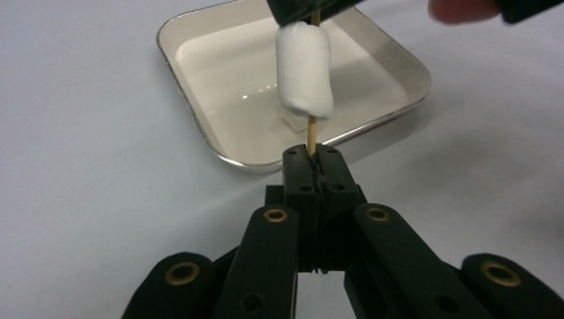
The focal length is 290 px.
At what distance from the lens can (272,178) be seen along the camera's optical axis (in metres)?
0.164

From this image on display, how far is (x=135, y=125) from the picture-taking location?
0.181 metres

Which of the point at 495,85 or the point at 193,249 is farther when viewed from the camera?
the point at 495,85

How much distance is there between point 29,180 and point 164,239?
0.087m

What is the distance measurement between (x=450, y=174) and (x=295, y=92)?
121 millimetres

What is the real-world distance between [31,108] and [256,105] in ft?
0.480

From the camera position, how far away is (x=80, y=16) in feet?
0.798

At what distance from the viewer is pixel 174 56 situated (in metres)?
0.212

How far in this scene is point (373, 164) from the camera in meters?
0.171

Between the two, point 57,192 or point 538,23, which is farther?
point 538,23

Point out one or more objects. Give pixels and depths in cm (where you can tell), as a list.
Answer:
- white marshmallow (303, 73): 9.7 cm
- thin wooden skewer (309, 137)

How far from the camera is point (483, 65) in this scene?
224 mm

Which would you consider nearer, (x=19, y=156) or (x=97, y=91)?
(x=19, y=156)

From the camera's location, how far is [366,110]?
0.192m

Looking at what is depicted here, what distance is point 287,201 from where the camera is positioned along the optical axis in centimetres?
7.8

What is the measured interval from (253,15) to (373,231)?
0.225 m

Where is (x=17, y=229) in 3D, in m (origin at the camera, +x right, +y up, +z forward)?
(-0.132, -0.035, 0.143)

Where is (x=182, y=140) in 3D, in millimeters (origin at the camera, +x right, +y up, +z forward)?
(-61, 12, 176)
